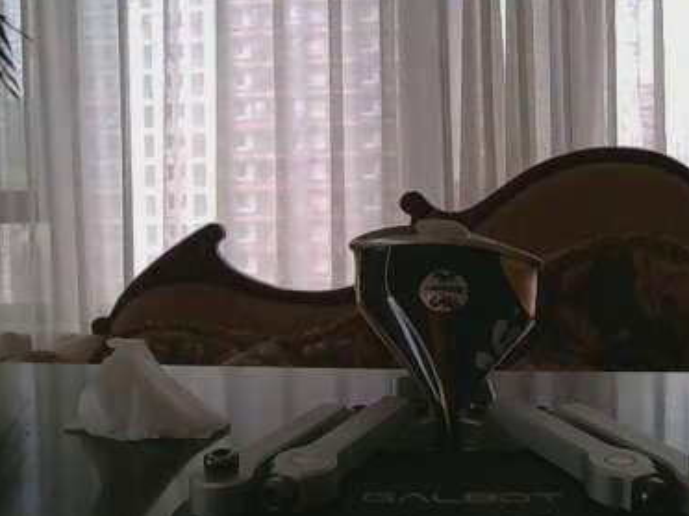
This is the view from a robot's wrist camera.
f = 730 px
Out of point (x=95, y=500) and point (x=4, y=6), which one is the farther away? Point (x=4, y=6).
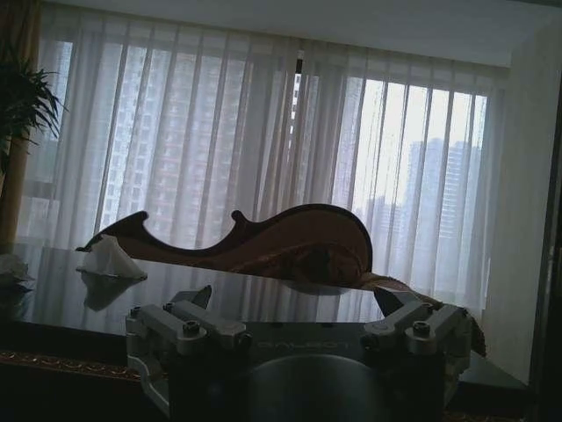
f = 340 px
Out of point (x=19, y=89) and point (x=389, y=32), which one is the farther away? Point (x=389, y=32).
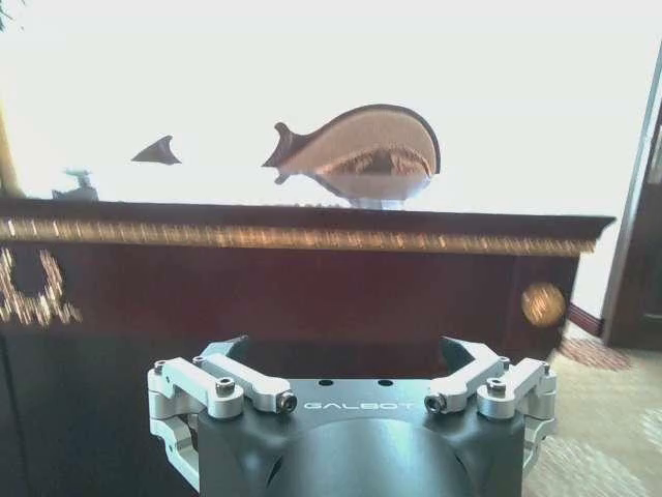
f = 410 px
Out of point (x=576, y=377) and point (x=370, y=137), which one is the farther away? Point (x=370, y=137).
